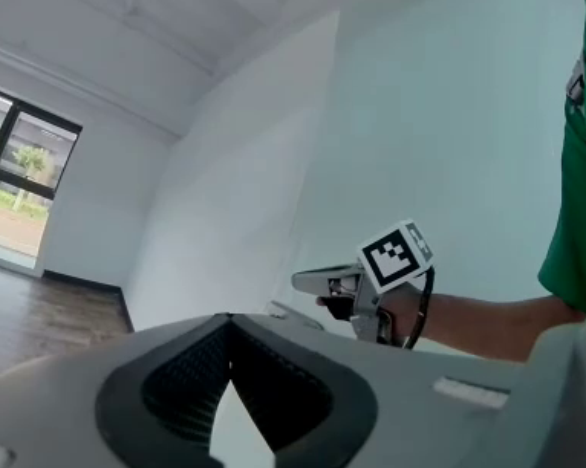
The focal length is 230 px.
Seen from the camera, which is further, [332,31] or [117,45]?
[117,45]

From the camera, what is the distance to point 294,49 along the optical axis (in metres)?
1.22

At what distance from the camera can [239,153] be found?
1.29 m

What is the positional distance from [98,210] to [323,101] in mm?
2380

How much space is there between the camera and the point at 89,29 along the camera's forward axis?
1243 mm

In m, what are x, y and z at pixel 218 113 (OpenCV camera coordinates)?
(-0.603, -1.026, 1.716)

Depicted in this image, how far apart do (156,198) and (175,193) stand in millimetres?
559

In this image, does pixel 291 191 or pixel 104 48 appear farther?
pixel 104 48

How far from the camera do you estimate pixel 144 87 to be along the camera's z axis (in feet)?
6.14

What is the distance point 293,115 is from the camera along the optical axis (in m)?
1.06

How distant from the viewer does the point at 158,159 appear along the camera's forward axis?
2198 millimetres

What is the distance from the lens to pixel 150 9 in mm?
1498

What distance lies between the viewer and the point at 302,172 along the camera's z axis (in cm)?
92.7

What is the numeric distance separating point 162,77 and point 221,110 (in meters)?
1.20

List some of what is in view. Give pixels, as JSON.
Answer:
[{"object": "door", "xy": [459, 109]}]

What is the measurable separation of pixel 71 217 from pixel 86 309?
3.208 ft

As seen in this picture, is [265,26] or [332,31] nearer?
[332,31]

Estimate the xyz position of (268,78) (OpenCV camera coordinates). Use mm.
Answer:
(-117, -1021, 1320)
